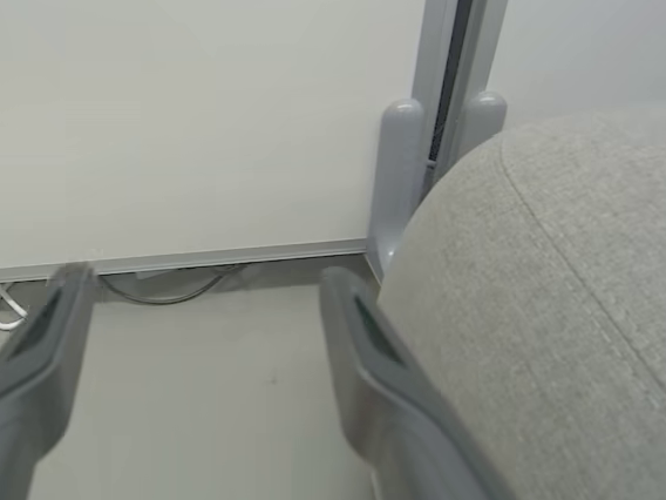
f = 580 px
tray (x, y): no tray in this image
closer one (the point at (508, 188), the point at (613, 75)): the point at (508, 188)
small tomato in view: false
camera-to-grey post seen at (402, 176) distance: 612 millimetres
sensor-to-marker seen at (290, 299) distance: not in view
measured depth of the point at (25, 195): 526 millimetres
